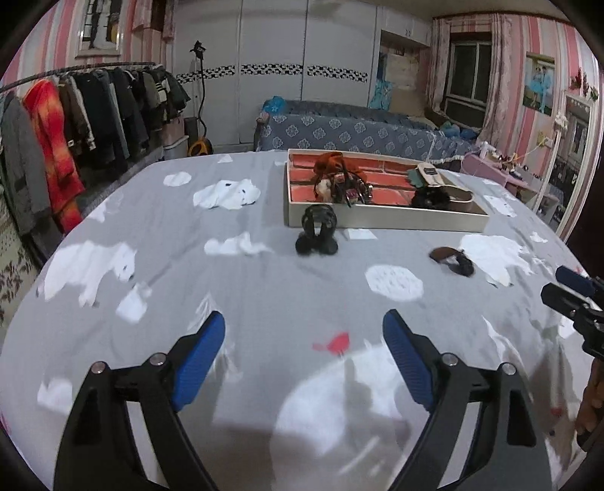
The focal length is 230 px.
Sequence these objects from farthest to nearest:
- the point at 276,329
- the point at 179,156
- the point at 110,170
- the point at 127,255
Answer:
1. the point at 179,156
2. the point at 110,170
3. the point at 127,255
4. the point at 276,329

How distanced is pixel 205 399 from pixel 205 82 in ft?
12.07

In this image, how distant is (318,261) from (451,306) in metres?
0.15

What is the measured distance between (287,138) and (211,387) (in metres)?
1.49

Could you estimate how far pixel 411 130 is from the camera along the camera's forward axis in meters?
1.42

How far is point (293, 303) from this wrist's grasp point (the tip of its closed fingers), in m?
0.07

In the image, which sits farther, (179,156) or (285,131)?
(179,156)

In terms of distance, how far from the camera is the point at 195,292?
0.20m

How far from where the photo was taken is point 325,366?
152mm

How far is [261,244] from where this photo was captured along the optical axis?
0.26m

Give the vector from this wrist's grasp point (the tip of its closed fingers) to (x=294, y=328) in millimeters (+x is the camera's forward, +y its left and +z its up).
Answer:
(47, 6, -29)

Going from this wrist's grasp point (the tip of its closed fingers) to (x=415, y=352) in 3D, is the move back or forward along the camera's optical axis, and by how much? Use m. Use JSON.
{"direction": "back", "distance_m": 0.056}

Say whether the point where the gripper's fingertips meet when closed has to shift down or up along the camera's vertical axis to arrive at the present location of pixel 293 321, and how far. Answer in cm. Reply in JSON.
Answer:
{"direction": "down", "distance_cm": 2.5}

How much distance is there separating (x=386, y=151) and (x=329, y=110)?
162.0 centimetres

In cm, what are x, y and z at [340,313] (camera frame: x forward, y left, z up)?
(19.0, -3.2, -5.5)

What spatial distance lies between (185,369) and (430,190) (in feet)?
1.25

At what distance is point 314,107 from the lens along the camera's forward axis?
8.877 ft

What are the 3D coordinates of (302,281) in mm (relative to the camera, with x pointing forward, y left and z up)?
(217, 0, -32)

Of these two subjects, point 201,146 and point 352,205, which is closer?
point 352,205

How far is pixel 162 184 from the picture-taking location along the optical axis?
371mm

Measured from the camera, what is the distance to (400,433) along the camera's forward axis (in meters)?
0.11

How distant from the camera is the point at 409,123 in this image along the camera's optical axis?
2.48 metres

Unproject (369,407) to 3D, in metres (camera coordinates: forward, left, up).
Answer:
(0.125, -0.045, -0.108)

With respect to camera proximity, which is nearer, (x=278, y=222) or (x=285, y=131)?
(x=278, y=222)

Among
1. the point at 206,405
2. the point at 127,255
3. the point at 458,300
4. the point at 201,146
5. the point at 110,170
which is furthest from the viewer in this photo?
the point at 201,146

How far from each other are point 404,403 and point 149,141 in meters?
2.51

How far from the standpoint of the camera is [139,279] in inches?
7.87
